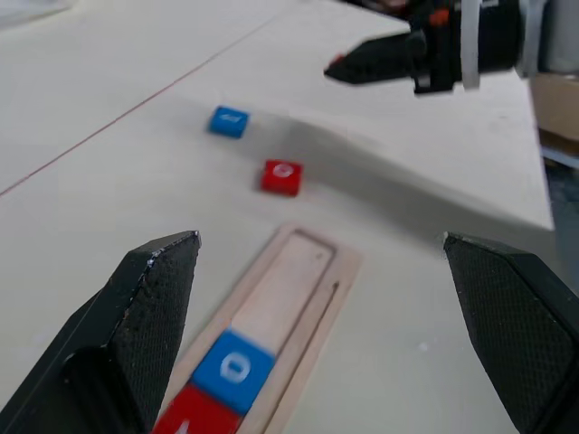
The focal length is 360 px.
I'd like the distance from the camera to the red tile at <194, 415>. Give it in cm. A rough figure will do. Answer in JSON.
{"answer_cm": 16}

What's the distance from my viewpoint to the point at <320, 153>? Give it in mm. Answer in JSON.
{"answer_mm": 315}

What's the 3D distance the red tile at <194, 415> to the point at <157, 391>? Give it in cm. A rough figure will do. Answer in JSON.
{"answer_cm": 10}

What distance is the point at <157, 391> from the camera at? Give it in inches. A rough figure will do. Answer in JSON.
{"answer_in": 3}

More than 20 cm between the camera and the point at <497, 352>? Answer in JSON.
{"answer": false}

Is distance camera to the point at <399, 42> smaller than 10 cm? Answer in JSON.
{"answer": false}

